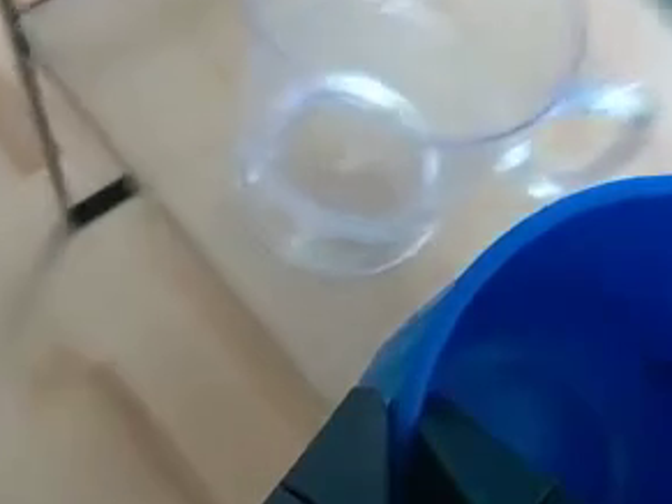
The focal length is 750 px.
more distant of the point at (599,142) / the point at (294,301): point at (599,142)
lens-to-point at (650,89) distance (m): 0.270
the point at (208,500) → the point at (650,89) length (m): 0.245
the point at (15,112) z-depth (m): 0.378
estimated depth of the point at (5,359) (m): 0.333
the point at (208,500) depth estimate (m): 0.327
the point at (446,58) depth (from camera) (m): 0.257
